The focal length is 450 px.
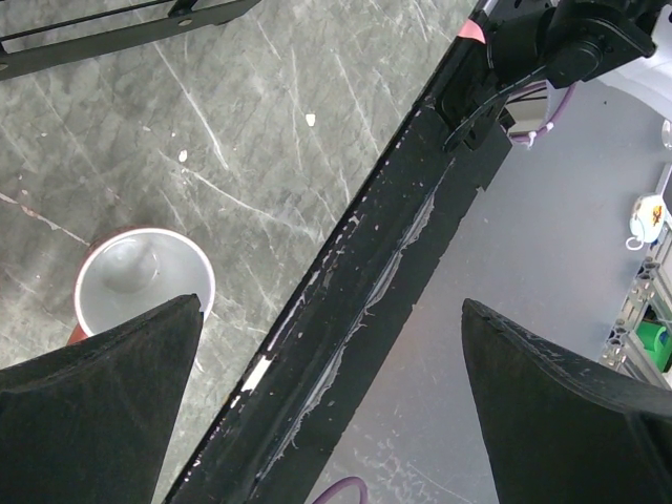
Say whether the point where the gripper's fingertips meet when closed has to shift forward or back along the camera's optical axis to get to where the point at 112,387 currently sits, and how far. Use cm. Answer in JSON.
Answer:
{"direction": "back", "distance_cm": 5.4}

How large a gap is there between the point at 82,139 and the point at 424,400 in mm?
392

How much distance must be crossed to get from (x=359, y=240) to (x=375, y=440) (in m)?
0.202

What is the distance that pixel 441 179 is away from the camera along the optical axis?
1.467 ft

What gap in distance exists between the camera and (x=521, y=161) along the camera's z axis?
510 millimetres

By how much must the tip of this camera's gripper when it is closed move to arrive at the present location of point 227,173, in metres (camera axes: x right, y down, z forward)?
(-0.078, -0.076, 0.189)

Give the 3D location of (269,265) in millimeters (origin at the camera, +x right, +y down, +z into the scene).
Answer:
(-53, 11, 367)

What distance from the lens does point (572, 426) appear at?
0.074 meters

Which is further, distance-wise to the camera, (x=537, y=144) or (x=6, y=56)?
(x=537, y=144)

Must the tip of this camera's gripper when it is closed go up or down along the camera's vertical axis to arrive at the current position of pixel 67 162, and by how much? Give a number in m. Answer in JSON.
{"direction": "up", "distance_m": 0.074}

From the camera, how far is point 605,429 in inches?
2.56

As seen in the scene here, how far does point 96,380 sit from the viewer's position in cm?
8.9

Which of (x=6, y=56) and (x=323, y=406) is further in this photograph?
(x=323, y=406)

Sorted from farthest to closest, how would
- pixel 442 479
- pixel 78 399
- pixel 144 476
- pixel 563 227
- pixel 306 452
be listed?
pixel 563 227, pixel 442 479, pixel 306 452, pixel 144 476, pixel 78 399

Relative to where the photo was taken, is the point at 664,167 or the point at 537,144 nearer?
the point at 537,144

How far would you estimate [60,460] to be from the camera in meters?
0.078

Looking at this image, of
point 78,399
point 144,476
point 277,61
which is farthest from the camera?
point 277,61

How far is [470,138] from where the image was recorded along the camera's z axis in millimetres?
456

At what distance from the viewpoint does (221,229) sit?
342 mm

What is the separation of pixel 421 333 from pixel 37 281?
0.333 metres

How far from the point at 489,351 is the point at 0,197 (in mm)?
288

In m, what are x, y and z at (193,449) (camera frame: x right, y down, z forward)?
(-0.111, 0.154, 0.354)

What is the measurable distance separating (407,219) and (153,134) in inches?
9.21

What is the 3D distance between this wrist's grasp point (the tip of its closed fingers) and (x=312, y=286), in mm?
241

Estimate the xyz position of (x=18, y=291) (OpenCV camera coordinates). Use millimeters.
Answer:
(-195, 24, 280)

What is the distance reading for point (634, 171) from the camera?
0.653 metres

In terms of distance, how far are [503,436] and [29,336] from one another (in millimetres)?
294
